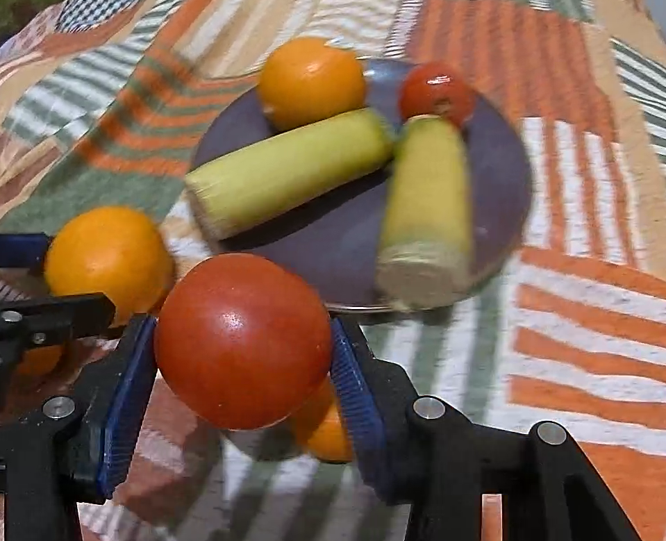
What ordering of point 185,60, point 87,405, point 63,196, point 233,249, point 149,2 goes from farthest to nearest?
point 149,2, point 185,60, point 63,196, point 233,249, point 87,405

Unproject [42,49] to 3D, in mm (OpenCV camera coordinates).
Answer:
(-292, -227, 324)

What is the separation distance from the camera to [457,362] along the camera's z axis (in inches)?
6.72

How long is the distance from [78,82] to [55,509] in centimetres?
36.1

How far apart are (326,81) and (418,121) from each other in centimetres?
5.4

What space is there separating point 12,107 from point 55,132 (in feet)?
0.25

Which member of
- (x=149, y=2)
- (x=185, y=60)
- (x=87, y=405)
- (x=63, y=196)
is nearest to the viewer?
(x=87, y=405)

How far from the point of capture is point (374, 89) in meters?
0.26

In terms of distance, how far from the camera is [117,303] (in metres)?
0.17

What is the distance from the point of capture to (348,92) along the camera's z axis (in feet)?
0.73

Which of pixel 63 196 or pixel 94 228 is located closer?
pixel 94 228

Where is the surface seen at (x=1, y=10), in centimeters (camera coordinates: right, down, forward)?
(-101.6, -82.2, 86.2)

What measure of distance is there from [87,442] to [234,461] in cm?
9.6

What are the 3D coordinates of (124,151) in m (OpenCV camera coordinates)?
(-0.145, -0.083, 0.267)

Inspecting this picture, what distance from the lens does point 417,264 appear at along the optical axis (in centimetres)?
15.0

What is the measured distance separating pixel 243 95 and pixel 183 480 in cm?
23.2

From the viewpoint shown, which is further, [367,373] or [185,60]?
[185,60]

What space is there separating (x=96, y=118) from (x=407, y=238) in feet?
0.82

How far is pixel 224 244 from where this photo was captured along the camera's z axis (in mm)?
202

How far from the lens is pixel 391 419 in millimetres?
82

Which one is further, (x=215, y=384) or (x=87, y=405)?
(x=215, y=384)

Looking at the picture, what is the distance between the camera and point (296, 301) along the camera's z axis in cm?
10.7

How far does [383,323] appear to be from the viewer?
0.18 m
